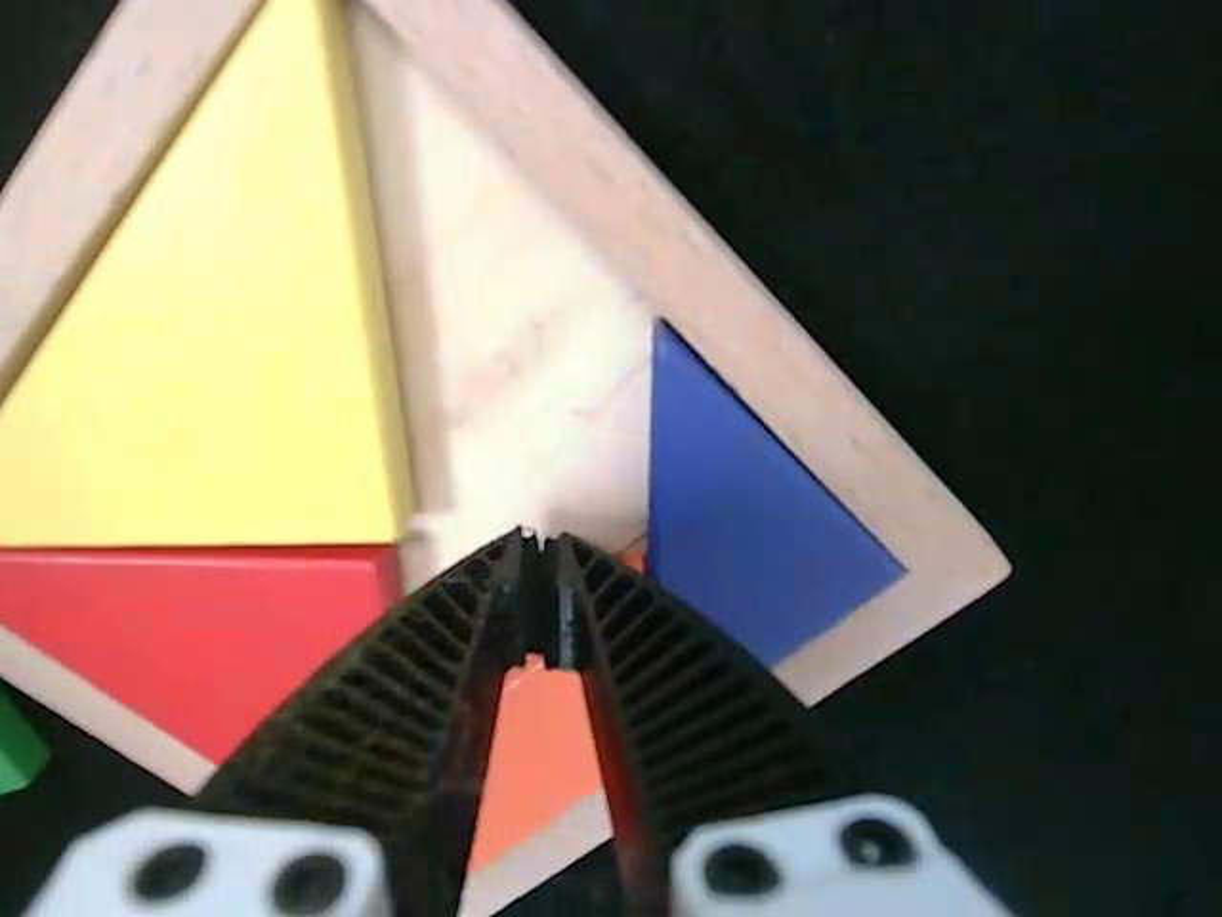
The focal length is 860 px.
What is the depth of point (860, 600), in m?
0.12
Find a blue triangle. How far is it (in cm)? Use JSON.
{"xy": [753, 543], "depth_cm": 11.5}
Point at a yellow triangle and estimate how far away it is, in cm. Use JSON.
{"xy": [205, 400], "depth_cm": 10.9}
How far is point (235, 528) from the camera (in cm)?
11.7
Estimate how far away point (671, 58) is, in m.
0.10
